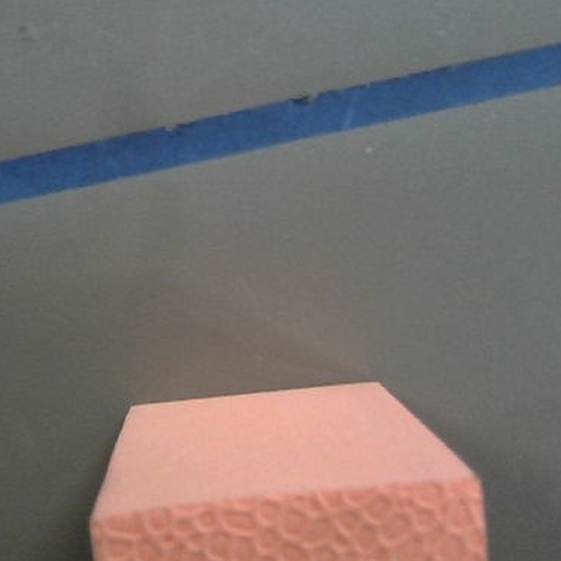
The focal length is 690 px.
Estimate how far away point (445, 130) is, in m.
0.17
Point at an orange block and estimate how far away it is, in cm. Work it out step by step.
Location: (306, 481)
Edges: (105, 480), (476, 480)
Size in pixels = 476 - 105 = 371 px
Physical size ≈ 6.0 cm
Depth = focal length × physical size / size in pixels = 690 × 6.0 / 371 = 11.2 cm
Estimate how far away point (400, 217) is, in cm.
16.5
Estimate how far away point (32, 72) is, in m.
0.16
